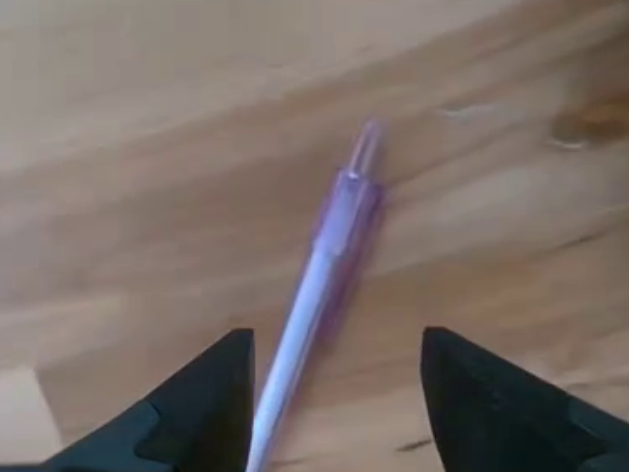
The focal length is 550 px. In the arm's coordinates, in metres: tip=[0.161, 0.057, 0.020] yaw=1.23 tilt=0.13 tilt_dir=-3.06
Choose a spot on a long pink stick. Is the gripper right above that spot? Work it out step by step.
Long pink stick: pixel (317, 291)
Going straight down, the gripper lands at: (341, 294)
Error right in the picture ~ -0.006 m
Error up in the picture ~ 0.000 m
Picture right, in the arm's axes = (cos(yaw), sin(yaw)) = (cos(1.23), sin(1.23)) = (0.334, 0.942)
Picture up, in the arm's axes = (-sin(yaw), cos(yaw)) = (-0.942, 0.334)
Move = error right * picture right + error up * picture up = -0.006 * (0.334, 0.942) + 0.000 * (-0.942, 0.334) = (-0.002, -0.006) m
Target = tip + move = (0.161, 0.057) + (-0.002, -0.006) = (0.159, 0.051) m
Length of the move = sqrt((-0.002)**2 + (-0.006)**2) = 0.006 m
Lined up (within 0.02 m)? 0.006 < 0.02, so yes
